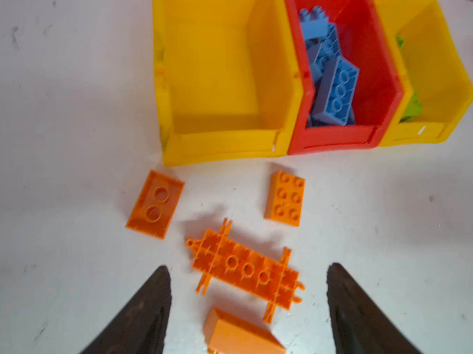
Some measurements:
To bring the orange brick @ (233, 338) into the middle of the view after focusing on the blue brick @ (332, 108), should I tell the operator to pan left or right?

left

If you trim the photo inward from its right edge, which gets cut off first, the blue brick @ (332, 108) or the small orange lego @ (150, 217)?

the blue brick

A vertical line starts at the photo's centre and slides sideways. To cross the small orange lego @ (150, 217) before reaching a side edge, which way should it slide, left or right?

left

Reading the picture as a north-up map, is the small orange lego @ (150, 217) further south than the blue brick @ (332, 108)?

yes

